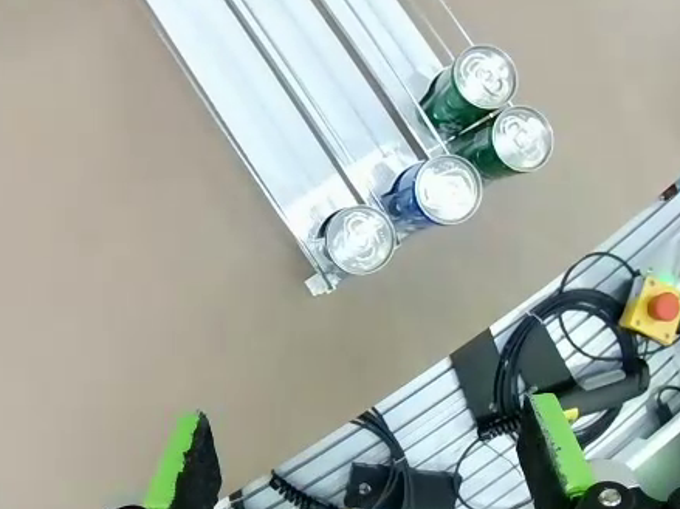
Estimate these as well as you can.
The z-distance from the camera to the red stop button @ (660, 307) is 63.6 cm.
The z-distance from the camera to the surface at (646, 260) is 74.1 cm.
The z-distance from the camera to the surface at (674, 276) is 73.0 cm.
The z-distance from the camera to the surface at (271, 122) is 52.5 cm.
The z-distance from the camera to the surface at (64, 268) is 51.3 cm.
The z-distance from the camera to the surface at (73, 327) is 51.5 cm.
